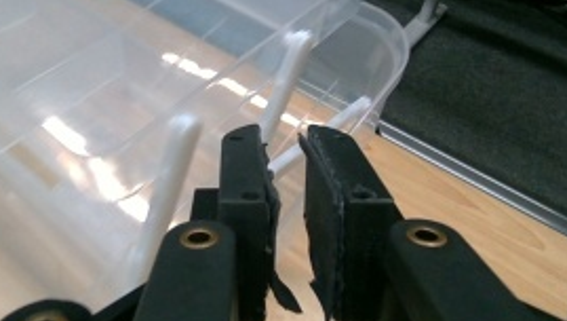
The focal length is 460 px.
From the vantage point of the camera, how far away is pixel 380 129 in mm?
1317

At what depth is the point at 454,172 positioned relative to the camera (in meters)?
1.25

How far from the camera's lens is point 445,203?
0.37 metres

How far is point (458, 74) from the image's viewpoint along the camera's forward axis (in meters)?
1.49

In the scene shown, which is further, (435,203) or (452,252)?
(435,203)

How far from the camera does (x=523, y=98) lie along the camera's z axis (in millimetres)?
1458

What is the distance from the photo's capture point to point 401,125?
52.59 inches

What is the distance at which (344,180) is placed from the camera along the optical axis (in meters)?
0.08

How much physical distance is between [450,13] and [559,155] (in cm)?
65.7

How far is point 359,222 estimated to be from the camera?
0.256 ft

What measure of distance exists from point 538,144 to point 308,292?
1256mm

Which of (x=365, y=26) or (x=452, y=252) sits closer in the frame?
(x=452, y=252)

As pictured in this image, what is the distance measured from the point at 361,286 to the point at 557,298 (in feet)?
1.02

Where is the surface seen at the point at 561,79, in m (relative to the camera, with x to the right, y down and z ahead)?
(0.890, -0.264, 1.531)

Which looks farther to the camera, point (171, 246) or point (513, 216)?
point (513, 216)

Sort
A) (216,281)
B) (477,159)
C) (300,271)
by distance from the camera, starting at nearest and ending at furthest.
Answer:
(216,281)
(300,271)
(477,159)

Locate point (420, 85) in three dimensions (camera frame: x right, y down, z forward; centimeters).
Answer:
(42.0, -23.4, 144.6)

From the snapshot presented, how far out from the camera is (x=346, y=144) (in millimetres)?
97

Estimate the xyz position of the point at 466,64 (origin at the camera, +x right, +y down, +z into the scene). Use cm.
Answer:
(59.4, -31.5, 153.0)

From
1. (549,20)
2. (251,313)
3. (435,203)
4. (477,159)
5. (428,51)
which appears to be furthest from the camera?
(549,20)

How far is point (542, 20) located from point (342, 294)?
1.97 metres

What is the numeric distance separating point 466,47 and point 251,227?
5.510 ft
